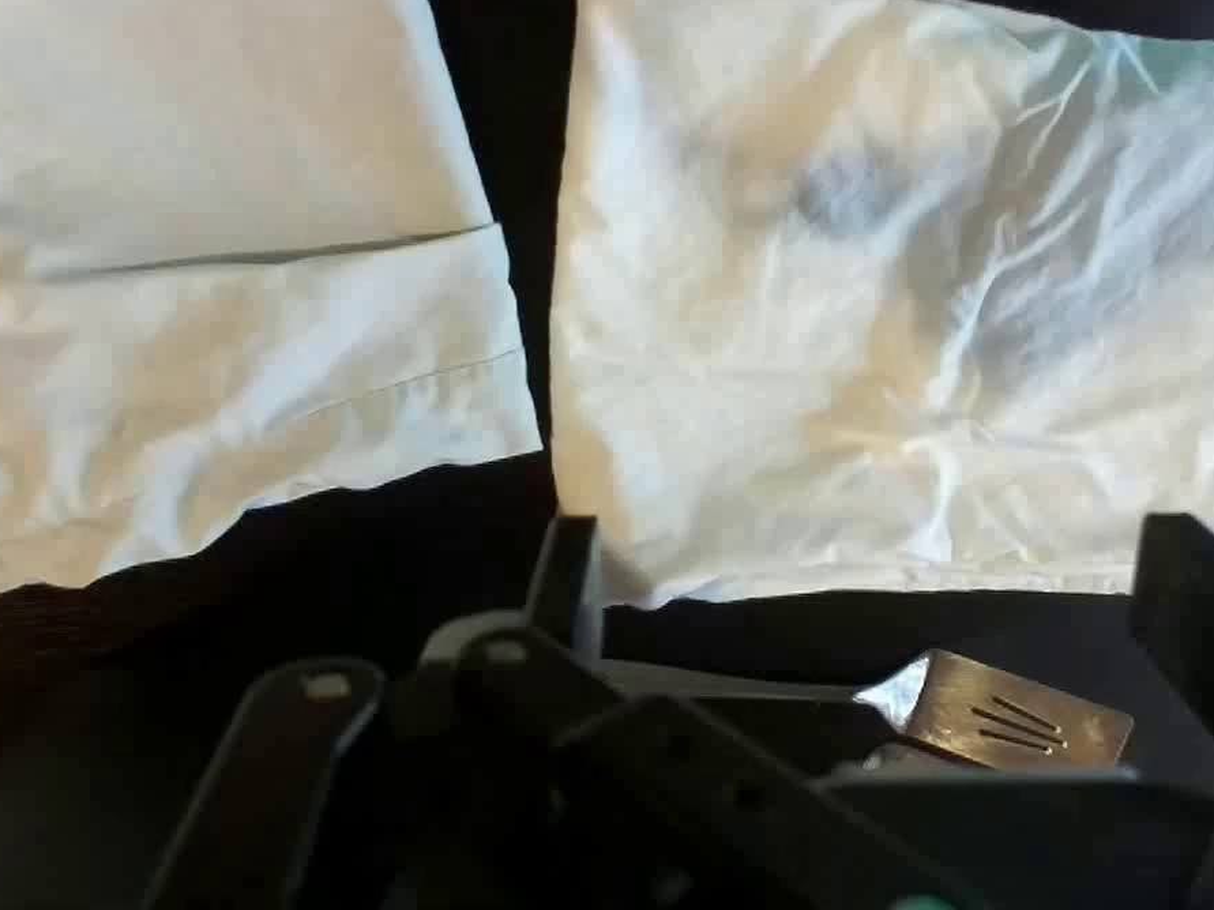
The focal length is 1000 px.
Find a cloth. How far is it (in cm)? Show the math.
Position in the image: (978, 240)
Endpoints: (933, 587), (1007, 9)
Span in the image = sqrt((1007 - 933)^2 + (587 - 9)^2) = 583 px
True span: about 24.3 cm
Depth = focal length * true span / span in the image = 1000 * 24.3 / 583 = 41.7 cm
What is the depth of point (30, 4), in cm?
30.6
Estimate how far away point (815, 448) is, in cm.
42.3
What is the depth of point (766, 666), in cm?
48.2
